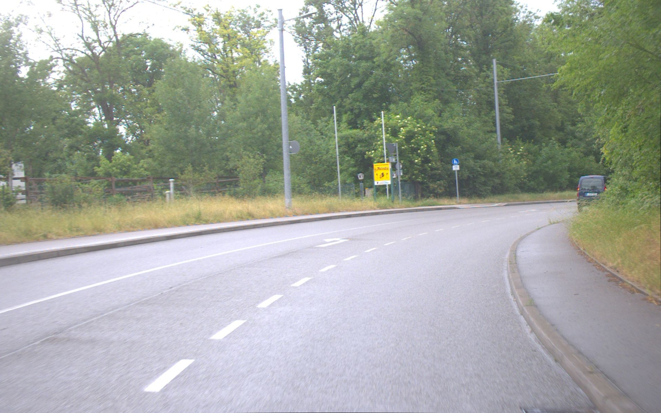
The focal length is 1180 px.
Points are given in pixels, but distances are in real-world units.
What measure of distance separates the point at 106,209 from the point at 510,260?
21.3 metres

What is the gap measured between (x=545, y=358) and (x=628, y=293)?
4.25 metres

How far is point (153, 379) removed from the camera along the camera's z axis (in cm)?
907

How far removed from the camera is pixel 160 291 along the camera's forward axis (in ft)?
52.7

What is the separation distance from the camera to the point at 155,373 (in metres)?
9.42

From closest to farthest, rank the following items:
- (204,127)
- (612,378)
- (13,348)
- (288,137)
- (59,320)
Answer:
(612,378), (13,348), (59,320), (204,127), (288,137)

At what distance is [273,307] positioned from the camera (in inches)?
574

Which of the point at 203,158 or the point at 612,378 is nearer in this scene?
the point at 612,378

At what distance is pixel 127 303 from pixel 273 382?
5.69 meters

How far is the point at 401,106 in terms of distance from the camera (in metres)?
78.4

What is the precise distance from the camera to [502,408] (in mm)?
8187

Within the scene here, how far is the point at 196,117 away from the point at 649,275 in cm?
4381

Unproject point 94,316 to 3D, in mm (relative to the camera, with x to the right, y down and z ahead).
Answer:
(-2590, 1254, 13057)

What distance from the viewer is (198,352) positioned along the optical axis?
412 inches

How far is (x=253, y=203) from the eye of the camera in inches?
1966

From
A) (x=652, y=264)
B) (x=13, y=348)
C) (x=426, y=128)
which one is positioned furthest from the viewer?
(x=426, y=128)

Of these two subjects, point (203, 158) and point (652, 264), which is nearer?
point (652, 264)

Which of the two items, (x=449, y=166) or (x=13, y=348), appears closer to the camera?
(x=13, y=348)

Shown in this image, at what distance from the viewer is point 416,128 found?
75.2m

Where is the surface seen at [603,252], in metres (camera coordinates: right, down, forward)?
(4.66, 0.84, 19.98)

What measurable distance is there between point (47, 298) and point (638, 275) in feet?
24.8

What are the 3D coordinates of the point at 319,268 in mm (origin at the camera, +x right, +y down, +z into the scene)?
(-156, 1149, 20488)

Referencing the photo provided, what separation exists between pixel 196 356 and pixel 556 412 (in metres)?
3.52
